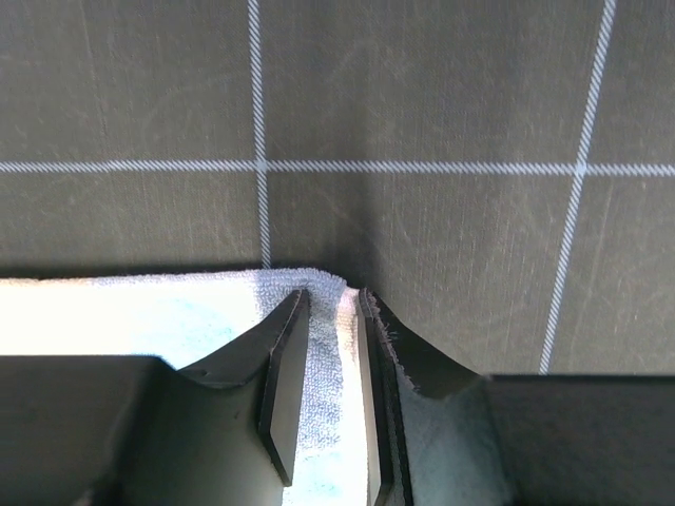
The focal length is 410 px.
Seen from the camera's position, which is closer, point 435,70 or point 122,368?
point 122,368

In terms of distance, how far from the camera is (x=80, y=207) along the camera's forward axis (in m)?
0.149

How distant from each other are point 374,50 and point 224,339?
11.5 cm

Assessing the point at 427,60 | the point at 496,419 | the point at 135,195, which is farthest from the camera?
the point at 135,195

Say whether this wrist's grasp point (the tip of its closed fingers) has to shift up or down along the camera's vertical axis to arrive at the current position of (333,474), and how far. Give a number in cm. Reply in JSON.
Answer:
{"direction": "down", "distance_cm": 7.5}

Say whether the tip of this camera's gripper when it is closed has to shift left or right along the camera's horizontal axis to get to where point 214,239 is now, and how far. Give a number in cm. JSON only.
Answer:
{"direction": "left", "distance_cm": 4.2}

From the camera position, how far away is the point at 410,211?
14.1cm

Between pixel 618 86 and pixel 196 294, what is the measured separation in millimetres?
156

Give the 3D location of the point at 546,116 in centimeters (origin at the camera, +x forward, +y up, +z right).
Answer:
(12.8, 4.3, 6.5)

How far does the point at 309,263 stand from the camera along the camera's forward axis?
149 mm

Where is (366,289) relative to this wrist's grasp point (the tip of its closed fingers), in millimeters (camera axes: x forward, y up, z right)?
(-8, 5, 12)

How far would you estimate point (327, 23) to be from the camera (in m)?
0.125

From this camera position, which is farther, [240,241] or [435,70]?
[240,241]

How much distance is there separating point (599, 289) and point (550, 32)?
8.7 centimetres

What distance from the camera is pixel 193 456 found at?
45 mm

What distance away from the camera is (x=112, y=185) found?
5.73 inches

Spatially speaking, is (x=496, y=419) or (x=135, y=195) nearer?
(x=496, y=419)

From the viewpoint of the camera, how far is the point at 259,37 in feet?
0.418

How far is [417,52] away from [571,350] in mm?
119

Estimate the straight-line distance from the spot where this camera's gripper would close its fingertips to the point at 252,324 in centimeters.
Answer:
3.2

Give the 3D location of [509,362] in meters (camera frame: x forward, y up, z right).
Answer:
(0.156, -0.042, 0.065)

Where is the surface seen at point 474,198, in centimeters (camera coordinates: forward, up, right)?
(13.8, 1.8, 4.5)

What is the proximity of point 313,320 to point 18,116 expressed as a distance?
124 mm

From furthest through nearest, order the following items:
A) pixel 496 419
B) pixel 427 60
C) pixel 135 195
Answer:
pixel 135 195 > pixel 427 60 > pixel 496 419

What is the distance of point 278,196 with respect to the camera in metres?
0.143

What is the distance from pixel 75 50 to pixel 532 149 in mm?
151

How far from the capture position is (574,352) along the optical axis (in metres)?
0.153
